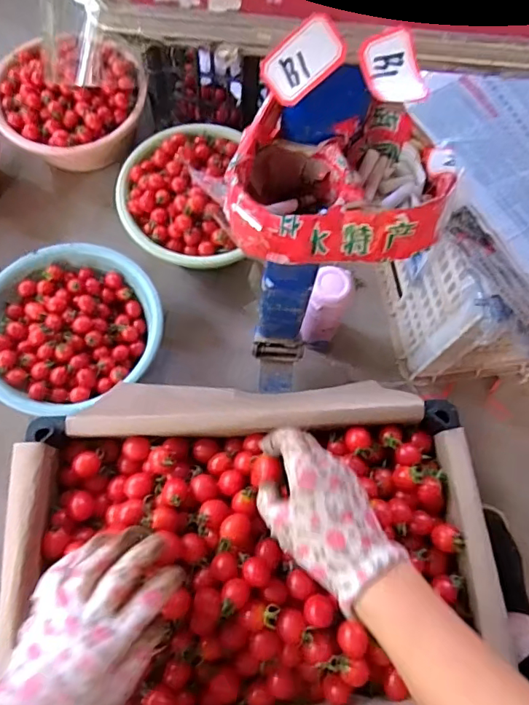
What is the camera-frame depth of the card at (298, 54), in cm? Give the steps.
Opposite edges: (268, 91), (338, 31)
Real size across the view: about 4.3 cm
Apparent size = sqrt((338 - 268)^2 + (91 - 31)^2) = 92 px
Focal length: about 490 px
Depth = focal length * real size / apparent size = 490 * 4.3 / 92 = 22.9 cm
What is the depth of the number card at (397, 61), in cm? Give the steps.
Opposite edges: (385, 30), (407, 104)
Real size across the view: about 3.6 cm
Apparent size = sqrt((407 - 385)^2 + (104 - 30)^2) = 77 px
Depth = focal length * real size / apparent size = 490 * 3.6 / 77 = 22.9 cm
